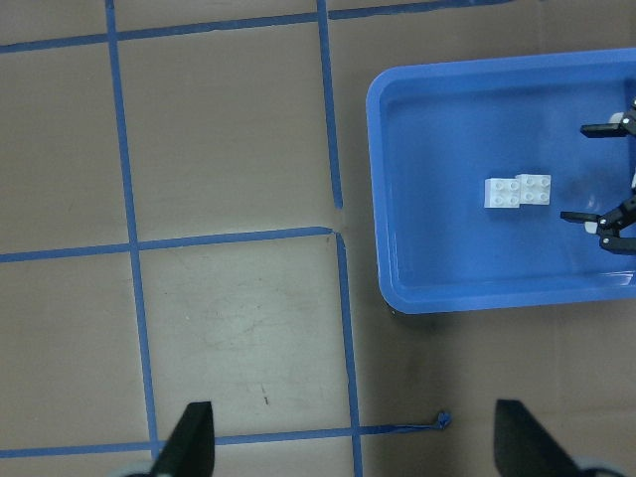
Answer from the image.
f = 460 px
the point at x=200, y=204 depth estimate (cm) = 54
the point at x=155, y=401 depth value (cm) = 55
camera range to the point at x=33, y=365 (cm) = 55
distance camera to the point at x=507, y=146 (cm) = 52
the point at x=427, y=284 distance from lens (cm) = 53
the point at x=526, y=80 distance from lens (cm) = 51
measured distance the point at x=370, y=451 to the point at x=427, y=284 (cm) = 21
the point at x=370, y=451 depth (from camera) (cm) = 55
